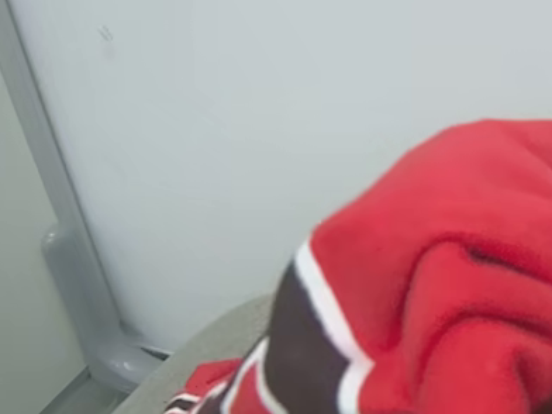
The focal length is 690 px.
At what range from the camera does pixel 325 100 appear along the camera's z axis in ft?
1.908

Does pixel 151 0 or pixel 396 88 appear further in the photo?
pixel 151 0

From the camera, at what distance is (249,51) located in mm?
602

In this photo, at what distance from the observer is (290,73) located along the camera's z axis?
590 mm

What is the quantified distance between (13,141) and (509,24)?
473mm

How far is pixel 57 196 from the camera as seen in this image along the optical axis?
78.4 centimetres

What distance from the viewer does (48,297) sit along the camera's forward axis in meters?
0.796

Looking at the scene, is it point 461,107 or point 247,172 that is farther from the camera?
point 247,172

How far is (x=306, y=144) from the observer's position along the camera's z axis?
2.012 ft

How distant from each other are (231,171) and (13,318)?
26.9cm

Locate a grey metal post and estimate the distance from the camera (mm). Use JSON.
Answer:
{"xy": [34, 126], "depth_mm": 748}

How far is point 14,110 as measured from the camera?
727 millimetres

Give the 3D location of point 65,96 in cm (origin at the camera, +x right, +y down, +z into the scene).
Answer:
(-18.9, -10.0, 75.1)

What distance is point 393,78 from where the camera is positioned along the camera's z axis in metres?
0.536

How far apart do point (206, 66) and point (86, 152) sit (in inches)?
7.89

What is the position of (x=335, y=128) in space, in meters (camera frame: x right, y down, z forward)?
(0.048, -0.064, 0.589)

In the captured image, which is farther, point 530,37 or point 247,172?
point 247,172
